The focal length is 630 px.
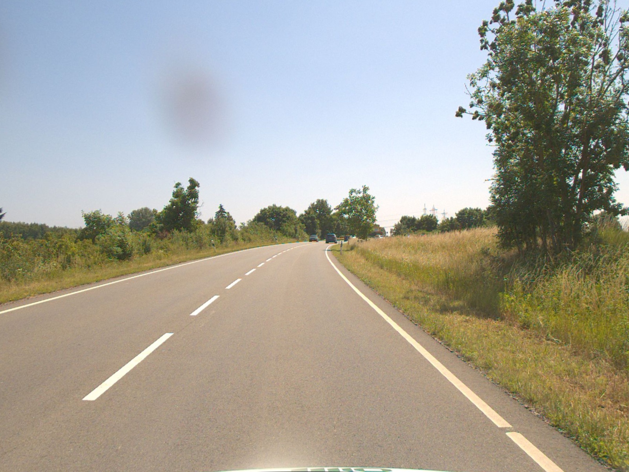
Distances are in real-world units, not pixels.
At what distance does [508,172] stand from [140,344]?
14300 millimetres

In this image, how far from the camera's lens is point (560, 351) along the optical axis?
29.1 ft

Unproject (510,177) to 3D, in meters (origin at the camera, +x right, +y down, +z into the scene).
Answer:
(6.59, -1.85, 21.37)

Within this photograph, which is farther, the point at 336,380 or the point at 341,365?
the point at 341,365

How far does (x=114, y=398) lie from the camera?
5.71m

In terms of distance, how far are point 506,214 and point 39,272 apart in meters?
15.4

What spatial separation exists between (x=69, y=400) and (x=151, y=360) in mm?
1810

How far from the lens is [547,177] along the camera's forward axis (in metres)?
17.5

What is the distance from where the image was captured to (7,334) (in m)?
9.20

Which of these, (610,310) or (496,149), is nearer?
(610,310)

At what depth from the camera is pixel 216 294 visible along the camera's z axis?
50.9 ft

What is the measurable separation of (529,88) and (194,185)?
4275cm

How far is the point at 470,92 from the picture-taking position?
21.6m

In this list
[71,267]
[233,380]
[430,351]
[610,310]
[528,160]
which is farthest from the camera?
[71,267]

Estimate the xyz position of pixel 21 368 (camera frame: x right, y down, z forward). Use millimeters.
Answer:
(-3231, 1389, 6969)

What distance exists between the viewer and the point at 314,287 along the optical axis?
1823cm

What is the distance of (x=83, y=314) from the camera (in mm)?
11528

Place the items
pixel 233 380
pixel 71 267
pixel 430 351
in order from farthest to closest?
1. pixel 71 267
2. pixel 430 351
3. pixel 233 380

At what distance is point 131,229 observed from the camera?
41001 millimetres

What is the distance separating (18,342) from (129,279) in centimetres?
1183

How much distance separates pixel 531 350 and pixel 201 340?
14.9 feet

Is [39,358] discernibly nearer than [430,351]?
Yes

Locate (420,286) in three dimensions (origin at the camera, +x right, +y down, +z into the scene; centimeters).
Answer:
(332, 150, 1986)
